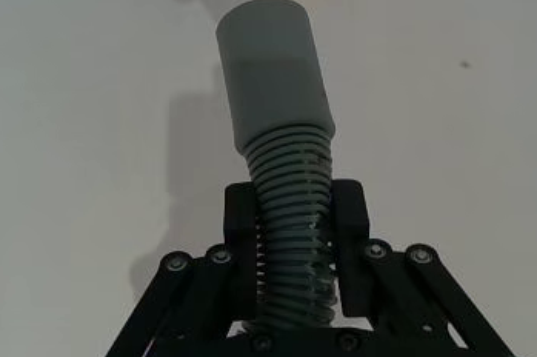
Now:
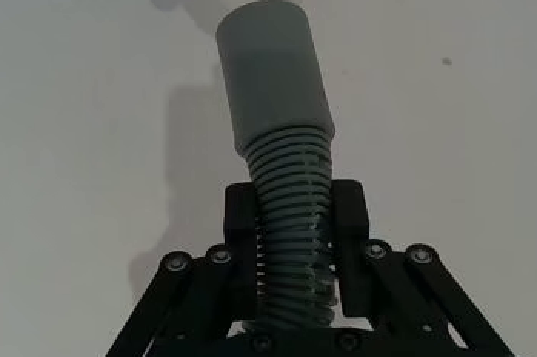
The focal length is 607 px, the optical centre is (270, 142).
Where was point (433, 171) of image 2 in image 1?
[443, 151]
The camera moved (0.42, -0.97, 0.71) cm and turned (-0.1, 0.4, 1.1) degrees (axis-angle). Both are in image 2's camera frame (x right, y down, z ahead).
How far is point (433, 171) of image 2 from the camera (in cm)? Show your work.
In image 1: (443, 151)
Lens distortion: small
With the camera's turn undone = (443, 151) rotated by (0.1, -0.4, -1.1) degrees = (439, 147)
Shift in y = 147 − 171 = -24 px
Pixels from centre = 147 − 142 = 5 px
Depth = (focal length × move down − pixels from centre × move ahead) / shift = (607 × (-0.97) − 5 × 0.71) / (-24) = (-588.79 − 3.55) / (-24) = -592.34 / (-24) = 24.7 cm
